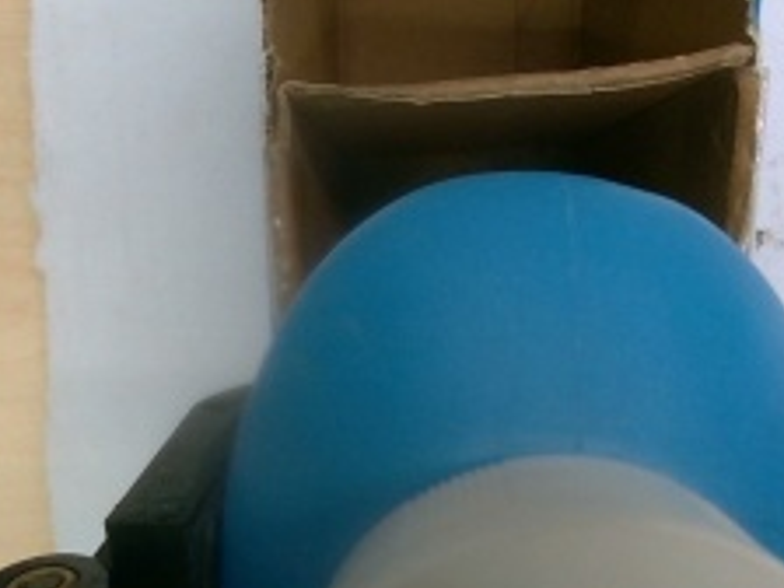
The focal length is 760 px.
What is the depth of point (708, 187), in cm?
16.9
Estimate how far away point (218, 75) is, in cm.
31.5
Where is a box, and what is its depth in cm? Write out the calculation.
Location: (495, 103)
Edge pixels: (267, 138), (753, 127)
Size in pixels = sqrt((753 - 267)^2 + (138 - 127)^2) = 486 px
Physical size: about 9.9 cm
Depth = focal length * physical size / size in pixels = 760 * 9.9 / 486 = 15.5 cm
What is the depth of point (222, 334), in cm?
33.4
